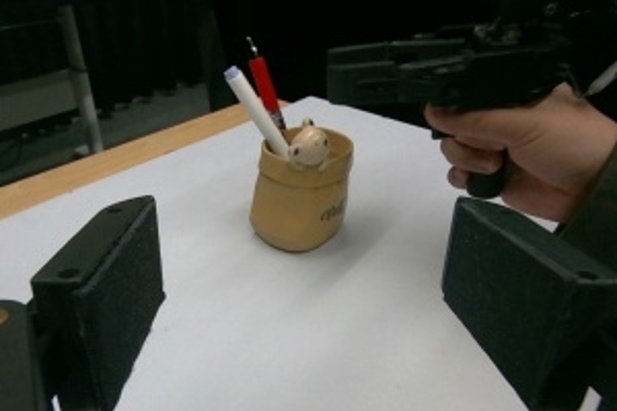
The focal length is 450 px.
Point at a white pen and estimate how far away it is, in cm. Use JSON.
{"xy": [239, 85], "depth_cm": 33.7}
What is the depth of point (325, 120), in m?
0.608
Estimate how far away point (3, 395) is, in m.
0.055
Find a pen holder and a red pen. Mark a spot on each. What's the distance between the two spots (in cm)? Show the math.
Pen holder: pixel (299, 196), depth ≈ 33.7 cm
Red pen: pixel (266, 91), depth ≈ 34.5 cm
Offset across the image ≈ 8.6 cm
Depth offset = 34.5 - 33.7 = 0.8 cm
Straight-line distance = √(offset across the image² + depth offset²) = √(8.6² + 0.8²) = 8.6 cm
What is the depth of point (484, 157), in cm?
29.5
